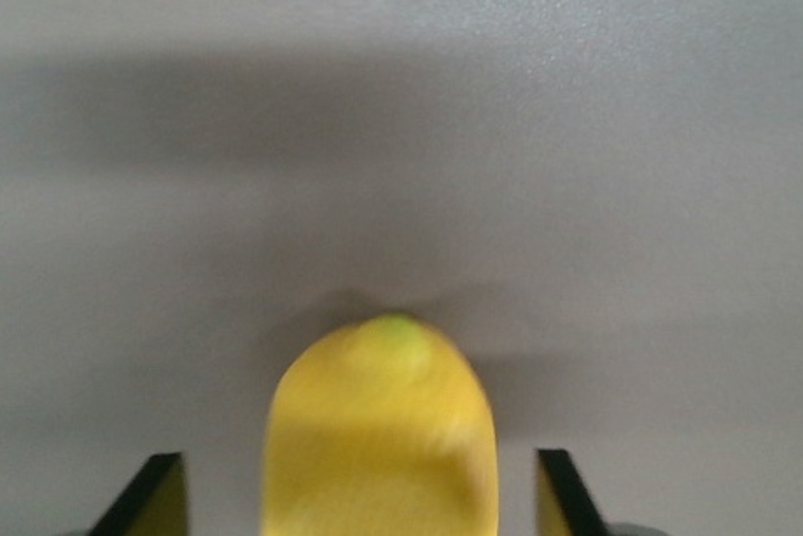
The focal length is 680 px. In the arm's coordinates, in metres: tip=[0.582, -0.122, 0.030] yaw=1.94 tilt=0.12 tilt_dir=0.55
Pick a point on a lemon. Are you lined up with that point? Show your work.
Lemon: pixel (380, 475)
Where the gripper would land: (360, 470)
Error right in the image ≈ 0.005 m
Error up in the image ≈ 0.005 m
Image right, in the arm's axes = (cos(yaw), sin(yaw)) = (cos(1.94), sin(1.94)) = (-0.361, 0.933)
Image up, in the arm's axes = (-sin(yaw), cos(yaw)) = (-0.933, -0.361)
Move = error right · image right + error up · image up = 0.005 · (-0.361, 0.933) + 0.005 · (-0.933, -0.361) = (-0.006, 0.003) m
Goal = tip + move = (0.582, -0.122) + (-0.006, 0.003) = (0.576, -0.119) m
Length of the move = √((-0.006)² + 0.003²) = 0.007 m
Lined up (within 0.02 m)? 0.007 < 0.02, so yes
